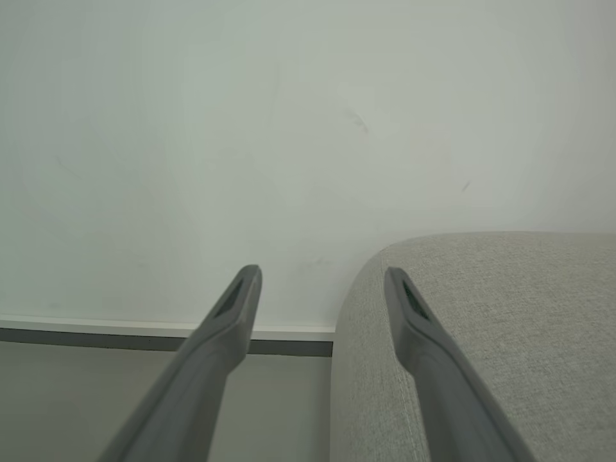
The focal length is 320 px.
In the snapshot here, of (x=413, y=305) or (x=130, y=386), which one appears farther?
(x=130, y=386)

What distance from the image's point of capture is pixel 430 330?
78 mm

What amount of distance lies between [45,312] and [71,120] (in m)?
0.38

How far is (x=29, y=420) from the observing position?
1.523 ft

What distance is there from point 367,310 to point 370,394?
0.255 ft

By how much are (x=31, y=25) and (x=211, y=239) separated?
33.7 cm

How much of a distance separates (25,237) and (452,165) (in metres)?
0.67

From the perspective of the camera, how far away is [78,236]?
0.51 meters

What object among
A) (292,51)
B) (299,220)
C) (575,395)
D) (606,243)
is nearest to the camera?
(575,395)

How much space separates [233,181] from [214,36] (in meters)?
0.17

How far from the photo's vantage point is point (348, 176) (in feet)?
1.46

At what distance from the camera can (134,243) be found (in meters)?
0.51

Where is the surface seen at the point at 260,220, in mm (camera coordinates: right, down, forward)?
(-72, -15, 480)

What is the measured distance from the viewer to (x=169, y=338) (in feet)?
1.94

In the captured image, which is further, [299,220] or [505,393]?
[299,220]

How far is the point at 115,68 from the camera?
1.333 feet

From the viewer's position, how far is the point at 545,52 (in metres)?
0.36

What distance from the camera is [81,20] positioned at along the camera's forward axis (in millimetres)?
386

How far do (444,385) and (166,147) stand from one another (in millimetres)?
463

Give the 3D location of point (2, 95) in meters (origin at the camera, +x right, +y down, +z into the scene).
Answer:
(-0.403, -0.178, 0.427)

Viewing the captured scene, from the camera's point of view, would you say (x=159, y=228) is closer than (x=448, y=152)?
No

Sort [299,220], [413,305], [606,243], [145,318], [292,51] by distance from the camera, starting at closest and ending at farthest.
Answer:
[413,305] → [606,243] → [292,51] → [299,220] → [145,318]

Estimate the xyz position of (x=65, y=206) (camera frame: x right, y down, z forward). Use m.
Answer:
(-0.367, -0.037, 0.490)
